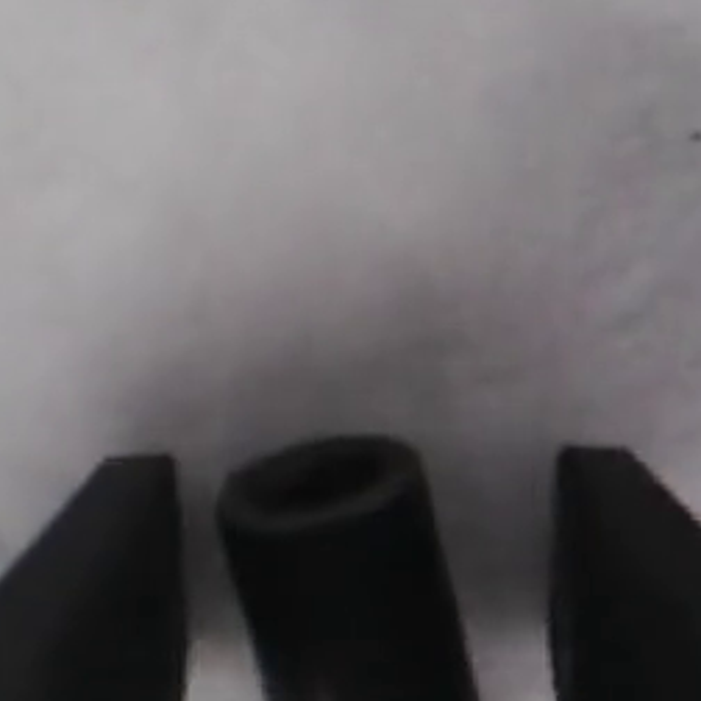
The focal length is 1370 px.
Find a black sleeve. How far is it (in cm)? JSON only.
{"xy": [360, 671], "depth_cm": 10.6}
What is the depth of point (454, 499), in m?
0.12
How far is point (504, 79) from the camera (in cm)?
11.7
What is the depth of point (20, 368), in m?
0.12
